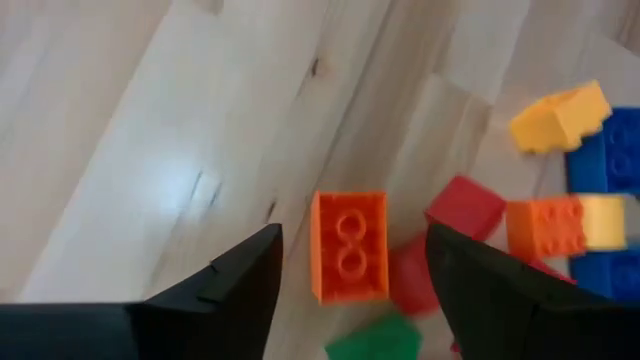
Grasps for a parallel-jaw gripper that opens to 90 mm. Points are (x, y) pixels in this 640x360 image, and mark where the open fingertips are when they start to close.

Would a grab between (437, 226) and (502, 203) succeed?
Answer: No

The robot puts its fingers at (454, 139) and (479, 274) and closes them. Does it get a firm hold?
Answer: No

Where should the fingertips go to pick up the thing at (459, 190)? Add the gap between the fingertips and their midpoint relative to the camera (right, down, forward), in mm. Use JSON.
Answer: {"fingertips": [[432, 254], [497, 173]], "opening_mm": 59, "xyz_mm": [77, 16, 173]}

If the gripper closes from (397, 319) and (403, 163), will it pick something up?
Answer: No

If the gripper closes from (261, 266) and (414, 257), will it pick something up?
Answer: No

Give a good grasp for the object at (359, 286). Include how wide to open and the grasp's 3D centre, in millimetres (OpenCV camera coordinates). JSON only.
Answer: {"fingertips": [[290, 253], [389, 239]], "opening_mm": 50, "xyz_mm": [9, 30, 157]}

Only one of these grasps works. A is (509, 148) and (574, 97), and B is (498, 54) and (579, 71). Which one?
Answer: A

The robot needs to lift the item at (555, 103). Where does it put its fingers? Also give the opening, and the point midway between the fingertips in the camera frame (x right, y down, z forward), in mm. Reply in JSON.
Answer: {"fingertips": [[523, 90], [562, 154]], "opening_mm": 44, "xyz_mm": [126, -34, 183]}

